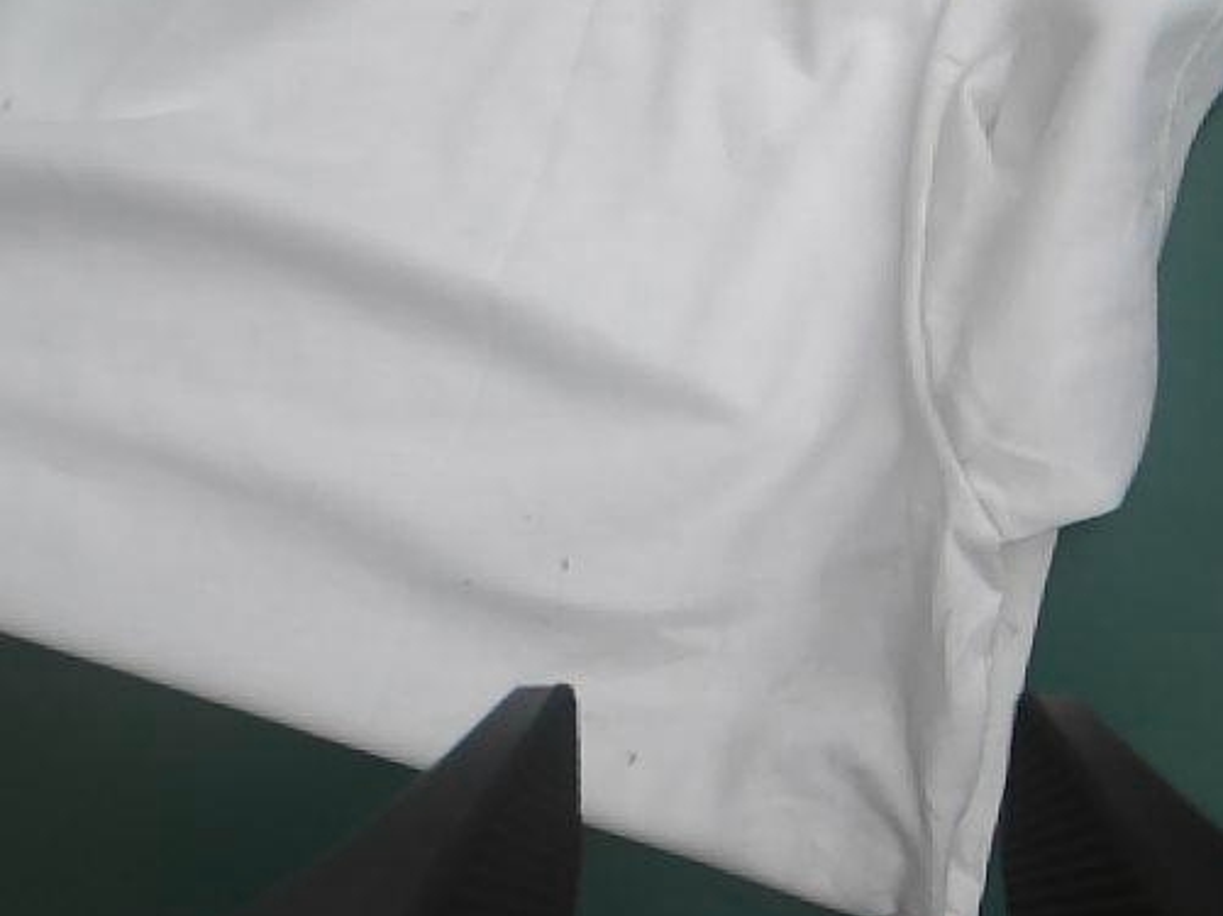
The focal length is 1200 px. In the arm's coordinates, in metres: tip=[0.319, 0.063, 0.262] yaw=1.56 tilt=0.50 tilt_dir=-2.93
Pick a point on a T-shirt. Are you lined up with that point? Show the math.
T-shirt: at (638, 318)
Going straight down, the gripper lands at: (865, 683)
Gap right in the picture ~ -0.059 m
Gap up in the picture ~ 0.091 m
Picture right, in the arm's axes = (cos(yaw), sin(yaw)) = (cos(1.56), sin(1.56)) = (0.011, 1.000)
Picture up, in the arm's axes = (-sin(yaw), cos(yaw)) = (-1.000, 0.011)
Move = gap right * picture right + gap up * picture up = -0.059 * (0.011, 1.000) + 0.091 * (-1.000, 0.011) = (-0.092, -0.058) m
Target = tip + move = (0.319, 0.063) + (-0.092, -0.058) = (0.227, 0.005) m
Distance to move = sqrt((-0.092)**2 + (-0.058)**2) = 0.109 m
Lined up (within 0.02 m)? 0.109 >= 0.02, so no
